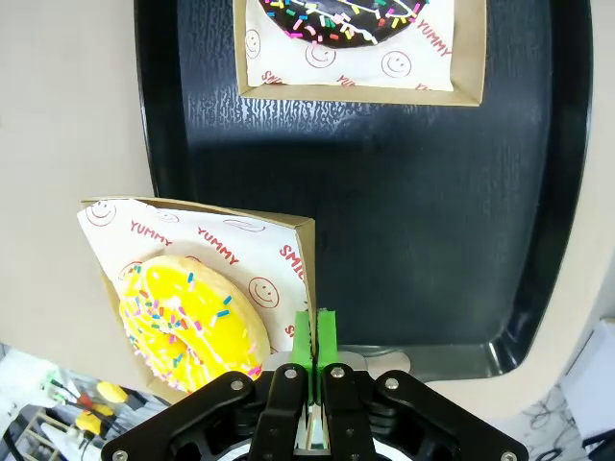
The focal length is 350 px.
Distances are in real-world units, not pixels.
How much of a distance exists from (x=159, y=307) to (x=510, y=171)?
9.00 inches

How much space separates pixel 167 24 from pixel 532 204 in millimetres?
280

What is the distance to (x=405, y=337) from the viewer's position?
28.0 cm

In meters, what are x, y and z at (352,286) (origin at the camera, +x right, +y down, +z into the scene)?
(0.034, 0.037, 0.262)

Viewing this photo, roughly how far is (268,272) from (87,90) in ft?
0.725

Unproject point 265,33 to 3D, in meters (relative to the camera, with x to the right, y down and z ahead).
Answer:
(-0.022, -0.109, 0.162)

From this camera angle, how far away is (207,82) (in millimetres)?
207

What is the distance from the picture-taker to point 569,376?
1.432 meters

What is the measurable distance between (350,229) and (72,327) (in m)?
0.359

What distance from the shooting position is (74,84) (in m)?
0.222

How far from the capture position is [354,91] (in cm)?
17.4

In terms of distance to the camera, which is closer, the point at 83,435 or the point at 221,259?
the point at 221,259

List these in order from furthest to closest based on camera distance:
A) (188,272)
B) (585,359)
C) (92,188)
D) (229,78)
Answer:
(585,359) → (92,188) → (229,78) → (188,272)

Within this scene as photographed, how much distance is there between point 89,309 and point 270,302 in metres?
0.290

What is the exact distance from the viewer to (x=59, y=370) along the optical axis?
0.642 m

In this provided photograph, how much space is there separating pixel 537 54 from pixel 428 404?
0.219 meters

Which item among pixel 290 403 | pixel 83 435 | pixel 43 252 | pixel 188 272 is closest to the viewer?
pixel 290 403

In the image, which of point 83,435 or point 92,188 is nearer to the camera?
point 92,188

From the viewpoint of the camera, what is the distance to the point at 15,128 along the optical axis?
245mm

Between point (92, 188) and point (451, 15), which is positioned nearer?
point (451, 15)

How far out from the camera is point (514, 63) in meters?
0.176

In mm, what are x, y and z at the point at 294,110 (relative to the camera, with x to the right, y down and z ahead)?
(-8, -80, 209)

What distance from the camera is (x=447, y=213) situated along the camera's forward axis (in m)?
0.226
